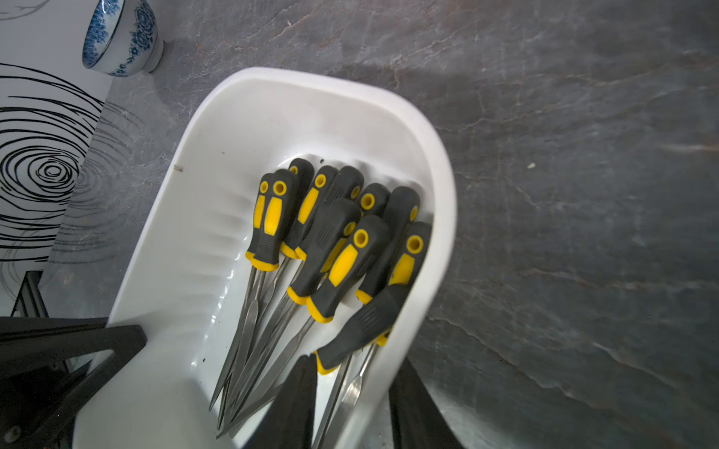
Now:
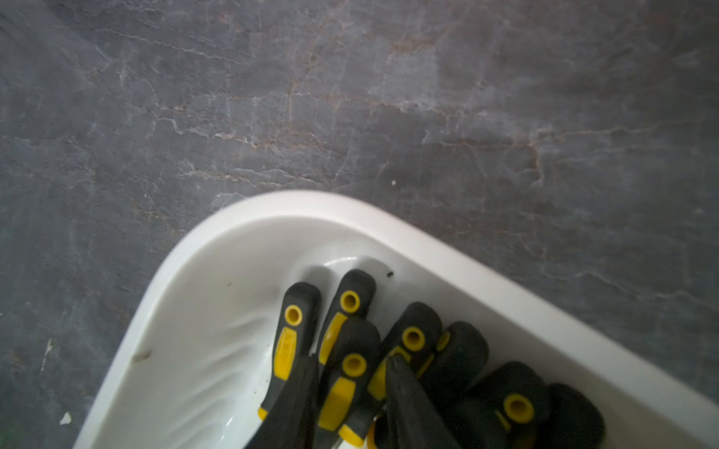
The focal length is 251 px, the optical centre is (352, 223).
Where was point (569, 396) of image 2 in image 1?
[402, 186]
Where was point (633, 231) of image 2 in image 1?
[449, 94]
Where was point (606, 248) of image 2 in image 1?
[436, 109]
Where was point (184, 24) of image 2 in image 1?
[220, 75]
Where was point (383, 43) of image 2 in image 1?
[314, 46]
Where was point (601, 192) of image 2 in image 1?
[430, 79]
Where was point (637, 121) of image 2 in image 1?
[444, 35]
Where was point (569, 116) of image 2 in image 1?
[409, 46]
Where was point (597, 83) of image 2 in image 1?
[421, 23]
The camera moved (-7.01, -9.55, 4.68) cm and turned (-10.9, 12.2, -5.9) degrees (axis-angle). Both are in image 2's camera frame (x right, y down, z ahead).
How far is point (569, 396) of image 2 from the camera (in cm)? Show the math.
Same point in image 1: (402, 186)
Lens distortion: small, but non-square pixels can throw off triangulation
Depth: about 8.3 cm
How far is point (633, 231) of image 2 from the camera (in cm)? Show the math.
Same point in image 1: (449, 94)
Lens distortion: small, but non-square pixels can throw off triangulation
Depth: about 9.3 cm
